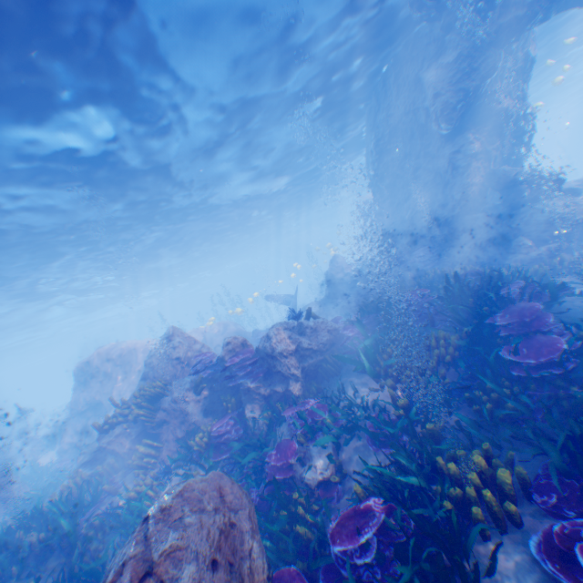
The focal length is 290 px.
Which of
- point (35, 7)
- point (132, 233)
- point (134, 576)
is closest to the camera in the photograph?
point (134, 576)

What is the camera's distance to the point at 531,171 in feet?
42.9

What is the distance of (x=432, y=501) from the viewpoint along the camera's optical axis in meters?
4.66

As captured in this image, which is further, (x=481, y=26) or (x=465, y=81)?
(x=465, y=81)

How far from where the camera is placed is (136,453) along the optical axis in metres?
9.77

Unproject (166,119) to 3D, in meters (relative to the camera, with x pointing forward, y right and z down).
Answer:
(12.16, -5.23, -7.17)

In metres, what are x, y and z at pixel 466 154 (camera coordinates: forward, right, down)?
(14.52, 8.73, -6.83)

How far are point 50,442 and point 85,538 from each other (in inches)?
777

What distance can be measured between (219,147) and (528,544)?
17808mm

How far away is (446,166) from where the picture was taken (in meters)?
15.2

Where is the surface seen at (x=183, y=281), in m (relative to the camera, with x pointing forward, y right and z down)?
(51.66, -19.13, -1.86)

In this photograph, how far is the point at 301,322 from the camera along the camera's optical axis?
9469 millimetres

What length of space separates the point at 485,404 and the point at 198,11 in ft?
41.6

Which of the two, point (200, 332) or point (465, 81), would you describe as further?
point (200, 332)

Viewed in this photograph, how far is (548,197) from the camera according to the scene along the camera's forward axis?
13.0 metres

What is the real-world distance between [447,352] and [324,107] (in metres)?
15.3

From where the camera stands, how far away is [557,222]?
1268 centimetres

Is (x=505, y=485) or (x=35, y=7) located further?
(x=35, y=7)

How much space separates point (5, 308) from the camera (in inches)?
1017

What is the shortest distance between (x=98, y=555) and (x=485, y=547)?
9033mm

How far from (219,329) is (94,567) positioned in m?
14.9

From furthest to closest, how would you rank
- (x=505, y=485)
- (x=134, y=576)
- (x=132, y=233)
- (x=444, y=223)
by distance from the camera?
(x=132, y=233) > (x=444, y=223) > (x=505, y=485) > (x=134, y=576)

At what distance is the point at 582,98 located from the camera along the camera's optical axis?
4719cm
